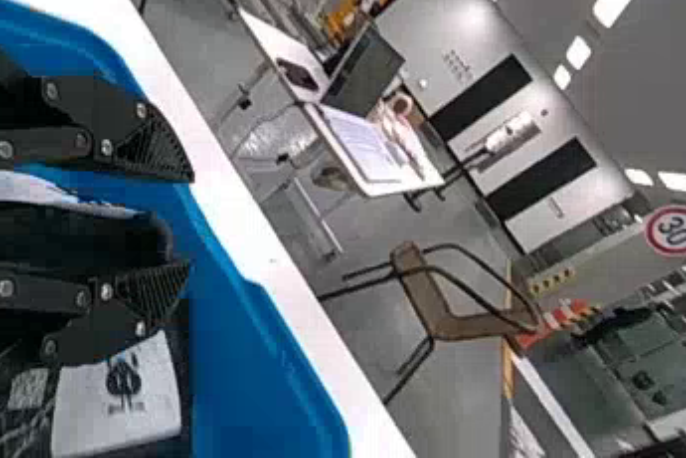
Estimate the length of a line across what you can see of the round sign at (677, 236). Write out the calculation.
Actual size ≈ 45.6 cm
Endpoints: (677, 206), (677, 255)
Size in pixels = 255 - 206 = 49 px
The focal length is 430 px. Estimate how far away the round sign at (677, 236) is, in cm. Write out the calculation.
Depth = focal length * actual size / size in pixels = 430 * 45.6 / 49 = 400.2 cm
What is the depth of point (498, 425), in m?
2.81
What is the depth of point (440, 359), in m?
2.69
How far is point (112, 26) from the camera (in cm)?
45.9
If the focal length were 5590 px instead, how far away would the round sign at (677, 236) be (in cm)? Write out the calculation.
Depth = focal length * actual size / size in pixels = 5590 * 45.6 / 49 = 5202.1 cm
